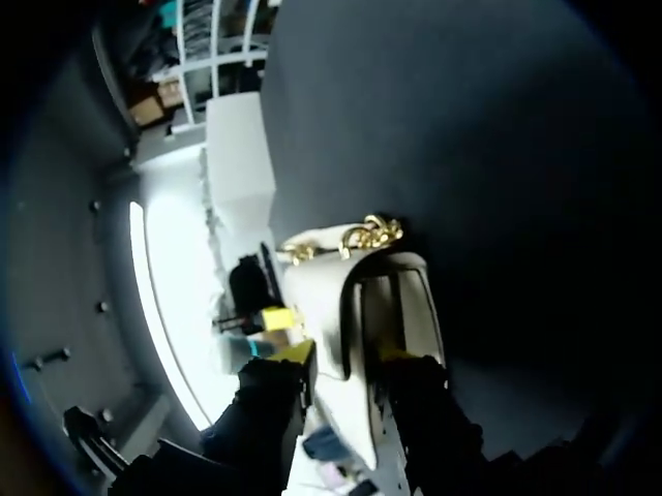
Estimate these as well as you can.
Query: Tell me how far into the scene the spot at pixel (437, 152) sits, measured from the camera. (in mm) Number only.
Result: 81
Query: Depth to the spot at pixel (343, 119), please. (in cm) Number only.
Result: 13.8
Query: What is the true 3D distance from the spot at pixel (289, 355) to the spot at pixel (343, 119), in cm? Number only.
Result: 15.5
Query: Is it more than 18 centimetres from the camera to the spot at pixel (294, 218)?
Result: Yep.
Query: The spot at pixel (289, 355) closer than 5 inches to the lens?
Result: Yep.
